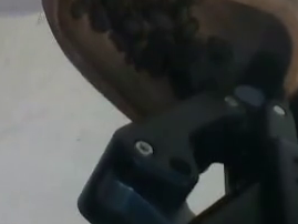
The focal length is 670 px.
Q: Which of the spot at pixel (23, 11) and the spot at pixel (24, 31) is at the front, depth-wise? Format: JSON
A: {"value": "spot at pixel (23, 11)"}
Q: How far from the camera would you say the spot at pixel (42, 70) is? Give it in m. Format: JSON
A: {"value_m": 0.416}
Q: How much distance separates the camera from the spot at pixel (9, 89)? Give it in m. Format: JSON
A: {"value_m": 0.417}
Q: What's the as-the-crow-flies distance from the spot at pixel (16, 63) to the spot at pixel (9, 89)? Give it in m. Format: JSON
A: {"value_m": 0.019}
Q: Report the depth value at the spot at pixel (2, 35). Give it in m. Format: JSON
A: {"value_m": 0.392}
